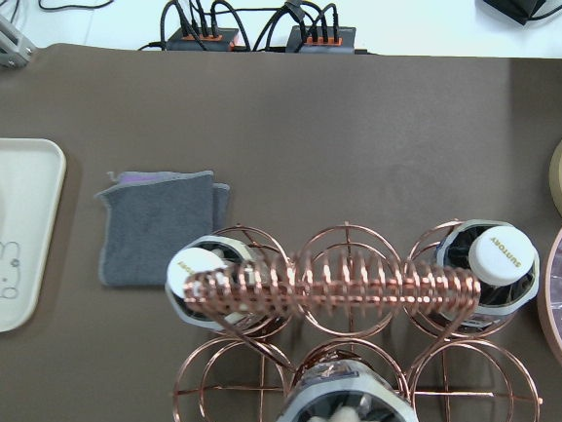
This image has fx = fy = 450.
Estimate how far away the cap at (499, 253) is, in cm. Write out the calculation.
Real size: about 3.1 cm
Opposite edges: (480, 234), (521, 276)
Apparent size = sqrt((521 - 480)^2 + (276 - 234)^2) = 59 px
Depth = focal length * real size / apparent size = 450 * 3.1 / 59 = 23.6 cm
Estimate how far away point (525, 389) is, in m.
0.42
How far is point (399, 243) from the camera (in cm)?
46.6
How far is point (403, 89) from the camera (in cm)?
51.1
